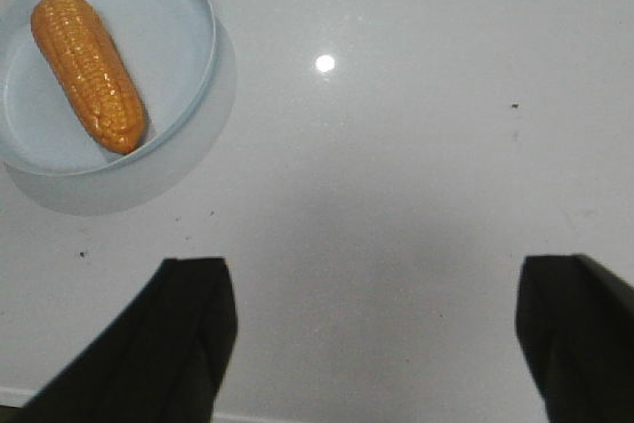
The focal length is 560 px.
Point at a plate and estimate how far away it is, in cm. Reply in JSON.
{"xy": [155, 12], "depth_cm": 43.0}
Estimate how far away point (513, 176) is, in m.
0.342
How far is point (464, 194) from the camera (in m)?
0.343
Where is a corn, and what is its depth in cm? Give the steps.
Pixel: (74, 41)
Endpoints: (64, 88), (119, 58)
Size in the image = √((119 − 64)² + (88 − 58)²) = 63 px
Physical size ≈ 4.0 cm
Distance from the camera = focal length × physical size / size in the image = 560 × 4.0 / 63 = 35.6 cm
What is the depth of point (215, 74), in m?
0.403
